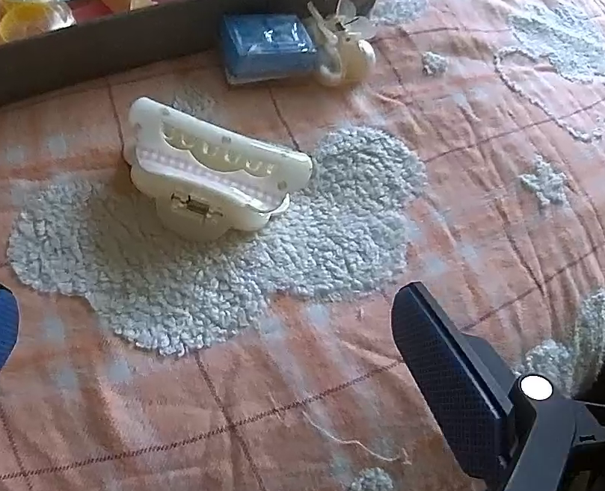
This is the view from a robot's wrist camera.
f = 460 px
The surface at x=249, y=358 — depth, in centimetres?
Approximately 16.5 centimetres.
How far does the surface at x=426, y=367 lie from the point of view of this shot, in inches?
4.1 inches or so.
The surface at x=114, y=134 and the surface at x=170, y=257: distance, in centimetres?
About 6.2 centimetres apart.
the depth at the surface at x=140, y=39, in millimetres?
The depth is 187 millimetres.
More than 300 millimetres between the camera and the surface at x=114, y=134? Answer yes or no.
no
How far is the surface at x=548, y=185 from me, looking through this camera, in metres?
Maybe 0.233 metres.
